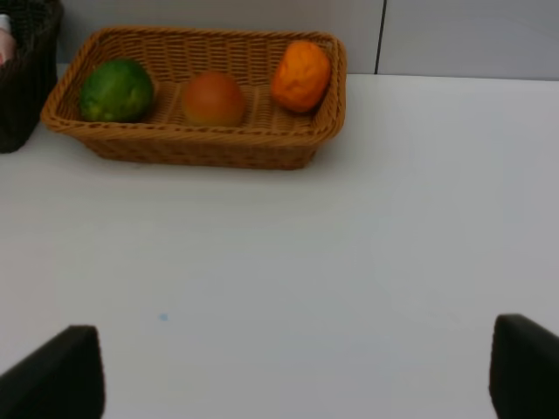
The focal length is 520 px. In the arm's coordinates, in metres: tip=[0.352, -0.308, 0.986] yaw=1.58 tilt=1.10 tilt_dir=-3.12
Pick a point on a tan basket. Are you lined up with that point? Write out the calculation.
Tan basket: at (202, 148)
Spot straight below the gripper: below the image
Offset right in the image ~ -0.088 m
Offset up in the image ~ 0.339 m
Image right, in the arm's axes = (cos(yaw), sin(yaw)) = (cos(1.58), sin(1.58)) = (-0.009, 1.000)
Image up, in the arm's axes = (-sin(yaw), cos(yaw)) = (-1.000, -0.009)
Move = offset right * image right + offset up * image up = -0.088 * (-0.009, 1.000) + 0.339 * (-1.000, -0.009) = (-0.338, -0.091) m
New position = tip + move = (0.352, -0.308) + (-0.338, -0.091) = (0.014, -0.399) m
Distance to move = sqrt((-0.338)**2 + (-0.091)**2) = 0.350 m
Lined up (within 0.02 m)? 0.350 >= 0.02, so no
